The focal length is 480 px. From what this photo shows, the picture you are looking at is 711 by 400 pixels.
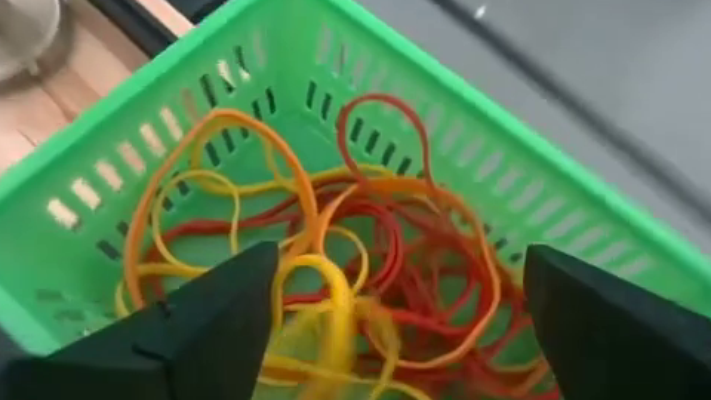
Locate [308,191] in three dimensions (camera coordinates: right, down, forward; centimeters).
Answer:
(-1.4, -0.3, 15.0)

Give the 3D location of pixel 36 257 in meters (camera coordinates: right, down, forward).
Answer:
(-0.076, 0.013, 0.115)

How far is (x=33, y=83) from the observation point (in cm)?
31.8

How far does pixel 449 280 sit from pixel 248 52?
0.095 metres

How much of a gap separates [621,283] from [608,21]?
1786 millimetres

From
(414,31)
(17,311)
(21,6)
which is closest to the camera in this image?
(17,311)

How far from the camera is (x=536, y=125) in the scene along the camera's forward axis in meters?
1.365

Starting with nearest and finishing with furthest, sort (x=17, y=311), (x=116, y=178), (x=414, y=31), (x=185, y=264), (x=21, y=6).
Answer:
(x=17, y=311) → (x=116, y=178) → (x=185, y=264) → (x=21, y=6) → (x=414, y=31)

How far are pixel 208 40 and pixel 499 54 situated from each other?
1.456 meters

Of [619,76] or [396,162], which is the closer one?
[396,162]

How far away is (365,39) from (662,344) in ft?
0.343

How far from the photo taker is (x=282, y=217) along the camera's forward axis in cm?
16.0

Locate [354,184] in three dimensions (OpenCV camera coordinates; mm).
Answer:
(0, -5, 158)

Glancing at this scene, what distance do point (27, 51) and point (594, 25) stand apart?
1.661m

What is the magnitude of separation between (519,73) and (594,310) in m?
1.475

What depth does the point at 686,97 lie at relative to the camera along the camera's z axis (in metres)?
1.484

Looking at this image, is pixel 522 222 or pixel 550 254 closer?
pixel 550 254

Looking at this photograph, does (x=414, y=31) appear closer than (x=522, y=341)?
No

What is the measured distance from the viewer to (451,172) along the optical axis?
15.1 cm

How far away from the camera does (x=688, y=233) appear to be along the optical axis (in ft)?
4.271

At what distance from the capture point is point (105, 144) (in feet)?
0.382

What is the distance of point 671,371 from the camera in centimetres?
6.3

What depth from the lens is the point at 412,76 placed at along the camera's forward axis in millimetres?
135
